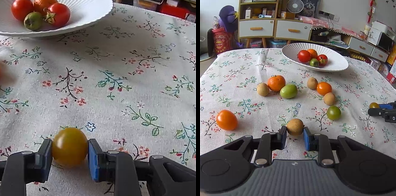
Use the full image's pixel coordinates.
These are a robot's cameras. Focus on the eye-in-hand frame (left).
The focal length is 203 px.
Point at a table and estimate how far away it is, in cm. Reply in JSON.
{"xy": [166, 81], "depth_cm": 22.8}
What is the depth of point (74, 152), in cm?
12.9
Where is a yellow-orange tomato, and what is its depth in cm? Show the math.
Location: (69, 146)
Edges: (70, 127), (70, 167)
Apparent span = 167 - 127 = 40 px
Real span: about 2.7 cm
Depth = focal length * real span / apparent span = 203 * 2.7 / 40 = 13.7 cm
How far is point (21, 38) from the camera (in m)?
0.291
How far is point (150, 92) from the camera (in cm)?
21.5
